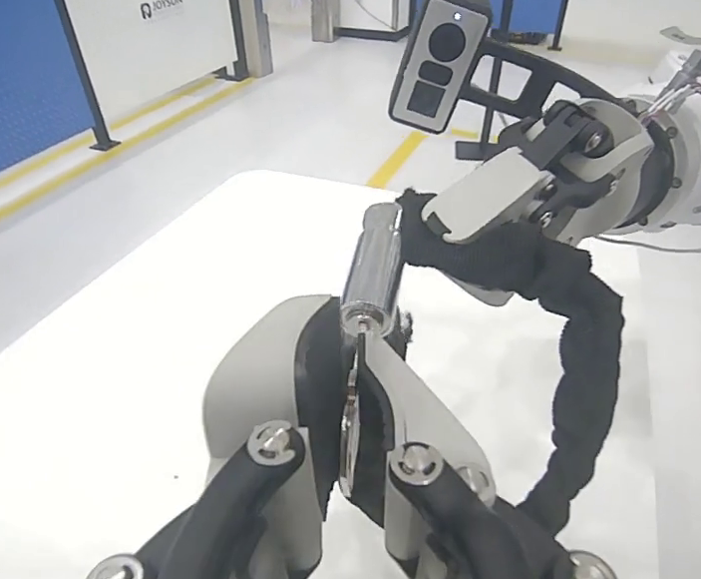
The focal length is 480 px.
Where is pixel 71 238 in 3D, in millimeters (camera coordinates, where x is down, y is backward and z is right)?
(-227, -2080, -1226)

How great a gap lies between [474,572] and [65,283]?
2.080 metres

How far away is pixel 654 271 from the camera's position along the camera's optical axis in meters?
1.844

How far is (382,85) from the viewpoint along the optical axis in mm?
3450

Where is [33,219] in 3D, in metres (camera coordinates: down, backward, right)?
(-0.335, -2.227, -1.496)

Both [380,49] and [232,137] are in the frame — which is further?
[380,49]

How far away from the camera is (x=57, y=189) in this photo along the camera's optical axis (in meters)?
2.457

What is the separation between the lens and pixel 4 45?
225.5cm

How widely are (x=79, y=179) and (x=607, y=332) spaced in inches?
113.75

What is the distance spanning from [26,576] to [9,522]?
0.049 m

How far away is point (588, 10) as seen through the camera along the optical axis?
3441 millimetres

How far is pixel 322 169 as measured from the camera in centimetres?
246.8

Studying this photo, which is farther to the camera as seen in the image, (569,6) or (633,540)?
(569,6)

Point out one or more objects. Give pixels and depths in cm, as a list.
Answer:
- key (350, 427): 11.6 cm

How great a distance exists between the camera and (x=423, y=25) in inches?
9.71

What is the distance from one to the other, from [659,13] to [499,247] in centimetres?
414.2

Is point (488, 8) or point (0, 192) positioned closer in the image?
point (488, 8)

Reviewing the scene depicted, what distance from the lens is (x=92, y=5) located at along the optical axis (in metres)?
2.605
